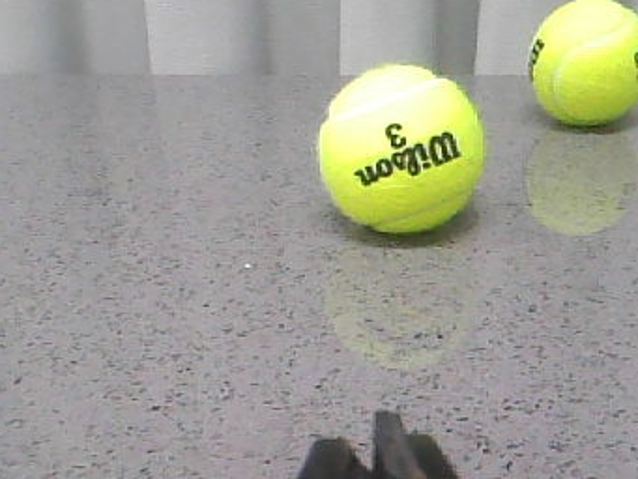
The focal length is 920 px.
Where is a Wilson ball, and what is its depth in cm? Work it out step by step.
Position in the image: (401, 145)
Edges: (402, 64), (402, 232)
Size in the image = 232 - 64 = 168 px
True size ≈ 6.9 cm
Distance = focal length × true size / size in the image = 920 × 6.9 / 168 = 37.8 cm
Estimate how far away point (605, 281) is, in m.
0.35
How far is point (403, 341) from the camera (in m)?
0.31
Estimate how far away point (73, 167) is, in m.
0.50
